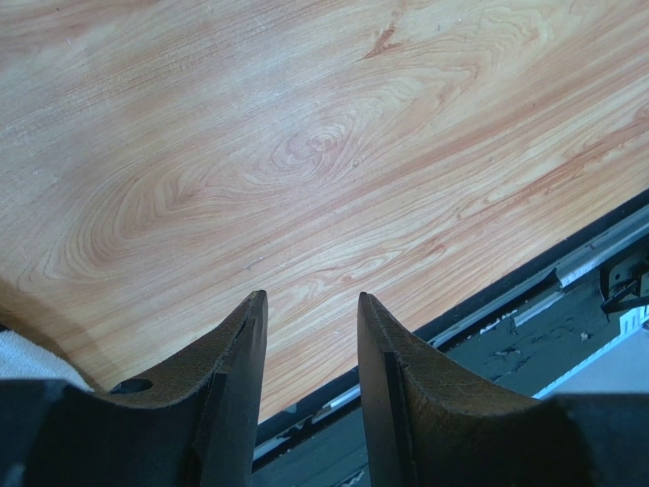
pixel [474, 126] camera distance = 11.4 in
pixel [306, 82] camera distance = 9.2 in
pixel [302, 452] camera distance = 13.3 in
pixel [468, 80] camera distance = 10.8 in
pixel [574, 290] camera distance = 15.9 in
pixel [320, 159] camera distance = 10.0 in
